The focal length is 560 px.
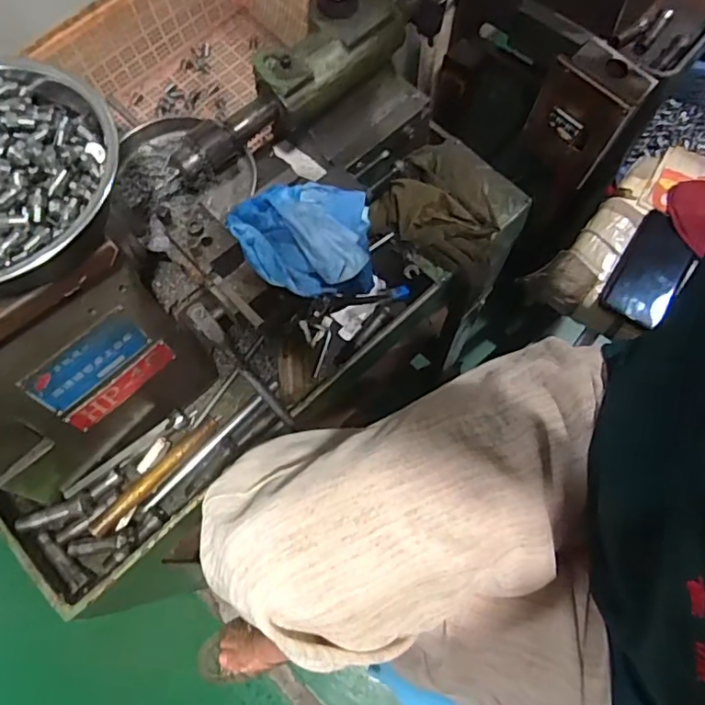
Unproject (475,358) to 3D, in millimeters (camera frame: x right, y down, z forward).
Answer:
(305, 16, 1383)

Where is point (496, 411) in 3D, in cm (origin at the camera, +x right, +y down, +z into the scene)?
(11.0, 4.5, 42.4)

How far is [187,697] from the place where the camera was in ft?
3.711

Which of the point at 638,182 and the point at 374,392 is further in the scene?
the point at 374,392

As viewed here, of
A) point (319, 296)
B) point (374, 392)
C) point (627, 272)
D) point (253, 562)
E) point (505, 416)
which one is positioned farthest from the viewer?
point (374, 392)

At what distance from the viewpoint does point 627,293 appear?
0.677 meters

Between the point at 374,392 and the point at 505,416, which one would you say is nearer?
the point at 505,416

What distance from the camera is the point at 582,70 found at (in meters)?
0.768

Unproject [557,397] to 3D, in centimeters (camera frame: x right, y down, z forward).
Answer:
(15.9, 3.5, 43.4)

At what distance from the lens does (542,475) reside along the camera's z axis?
1.285 ft

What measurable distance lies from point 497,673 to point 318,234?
360mm

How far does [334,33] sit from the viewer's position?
0.506 metres

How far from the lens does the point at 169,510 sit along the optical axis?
60.4 cm

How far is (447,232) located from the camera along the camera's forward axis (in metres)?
0.663

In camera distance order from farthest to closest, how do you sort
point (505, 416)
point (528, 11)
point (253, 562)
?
1. point (528, 11)
2. point (505, 416)
3. point (253, 562)

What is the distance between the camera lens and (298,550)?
0.349 m

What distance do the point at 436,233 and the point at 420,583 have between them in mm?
417

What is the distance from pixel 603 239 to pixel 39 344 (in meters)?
0.639

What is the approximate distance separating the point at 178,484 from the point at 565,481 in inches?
16.06

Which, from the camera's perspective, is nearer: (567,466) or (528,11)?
(567,466)

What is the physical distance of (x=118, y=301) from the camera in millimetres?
454

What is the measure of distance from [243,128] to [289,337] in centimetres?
24.7

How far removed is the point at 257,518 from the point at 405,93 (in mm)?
488
